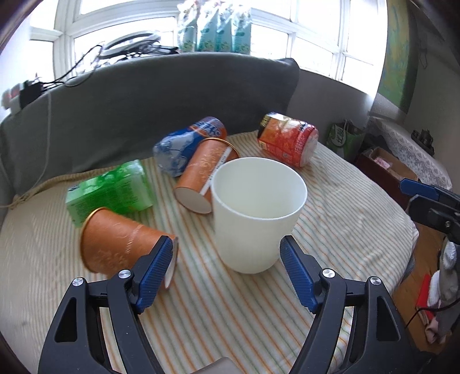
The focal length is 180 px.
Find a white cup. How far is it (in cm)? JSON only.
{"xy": [259, 196], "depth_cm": 16.9}
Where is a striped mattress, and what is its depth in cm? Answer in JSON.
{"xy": [214, 312], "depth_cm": 13.7}
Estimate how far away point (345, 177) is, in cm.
30.0
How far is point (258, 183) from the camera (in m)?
0.16
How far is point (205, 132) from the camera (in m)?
0.28
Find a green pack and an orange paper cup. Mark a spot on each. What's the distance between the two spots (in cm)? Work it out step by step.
Green pack: at (123, 190), depth ≈ 18.0 cm
Orange paper cup: at (192, 191), depth ≈ 19.2 cm
Gap across the image ≈ 8.1 cm
Depth gap = 19.2 - 18.0 = 1.2 cm
Distance = √(gap across the image² + depth gap²) = √(8.1² + 1.2²) = 8.2 cm
